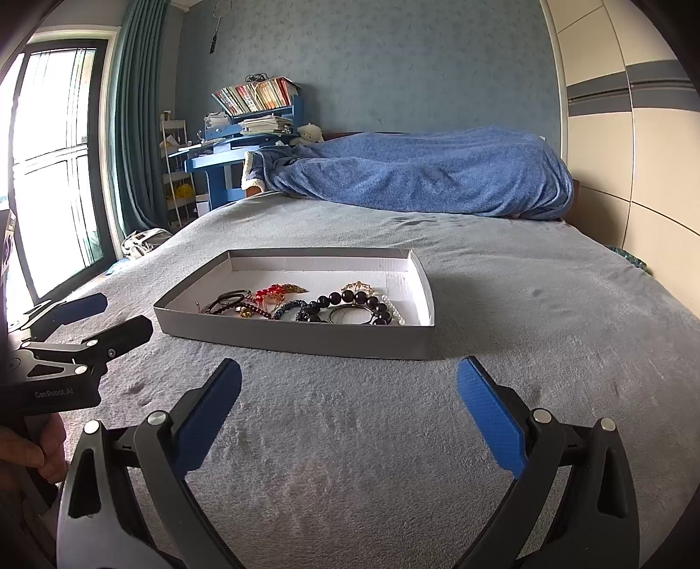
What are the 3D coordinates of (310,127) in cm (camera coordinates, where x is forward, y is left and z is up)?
(153.3, 23.7, 104.7)

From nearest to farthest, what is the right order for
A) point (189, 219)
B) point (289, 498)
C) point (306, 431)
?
point (289, 498) < point (306, 431) < point (189, 219)

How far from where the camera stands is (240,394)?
0.19m

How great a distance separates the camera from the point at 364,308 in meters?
0.30

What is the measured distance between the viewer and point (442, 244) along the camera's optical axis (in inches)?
20.87

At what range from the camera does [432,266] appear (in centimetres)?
42.5

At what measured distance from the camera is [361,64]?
4.481 ft

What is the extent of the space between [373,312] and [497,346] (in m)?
0.14

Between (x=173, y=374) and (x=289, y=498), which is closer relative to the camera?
(x=289, y=498)

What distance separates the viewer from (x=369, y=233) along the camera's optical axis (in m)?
0.59

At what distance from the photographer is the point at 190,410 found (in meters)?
0.07

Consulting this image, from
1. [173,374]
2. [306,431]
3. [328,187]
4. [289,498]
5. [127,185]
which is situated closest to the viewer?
[289,498]

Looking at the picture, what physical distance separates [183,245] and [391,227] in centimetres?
49.6

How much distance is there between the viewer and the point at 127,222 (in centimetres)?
142.2

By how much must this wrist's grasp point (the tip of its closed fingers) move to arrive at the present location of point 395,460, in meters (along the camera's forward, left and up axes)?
(0.010, -0.029, -0.070)

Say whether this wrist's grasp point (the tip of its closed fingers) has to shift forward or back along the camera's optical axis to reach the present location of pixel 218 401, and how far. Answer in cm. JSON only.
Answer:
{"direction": "back", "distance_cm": 4.4}

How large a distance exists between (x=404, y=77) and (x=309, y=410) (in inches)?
76.46

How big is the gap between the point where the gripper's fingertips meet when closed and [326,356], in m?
0.11

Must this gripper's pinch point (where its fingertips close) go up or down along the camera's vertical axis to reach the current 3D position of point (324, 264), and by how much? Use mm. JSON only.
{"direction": "up", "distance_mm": 70}

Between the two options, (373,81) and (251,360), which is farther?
(373,81)

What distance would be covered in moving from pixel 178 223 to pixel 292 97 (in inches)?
51.66

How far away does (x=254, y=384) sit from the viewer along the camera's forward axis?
0.20 m

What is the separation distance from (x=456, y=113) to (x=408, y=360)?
182.2cm

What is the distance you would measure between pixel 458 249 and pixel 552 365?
0.34 metres

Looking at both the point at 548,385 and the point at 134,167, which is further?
the point at 134,167

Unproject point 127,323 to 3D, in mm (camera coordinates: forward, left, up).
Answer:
(123, 133, -22)

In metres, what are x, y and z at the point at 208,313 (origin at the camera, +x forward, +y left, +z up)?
(0.296, 0.167, -0.031)
